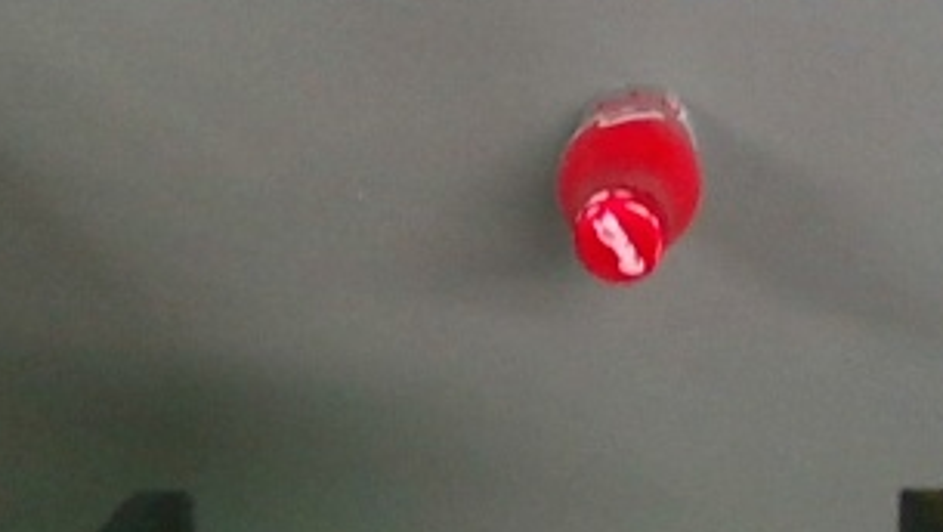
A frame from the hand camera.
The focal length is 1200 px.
The width across the red cap @ (616, 227) works out to 0.028 m.
As far as I can tell, the red cap @ (616, 227) is 0.353 m from the camera.
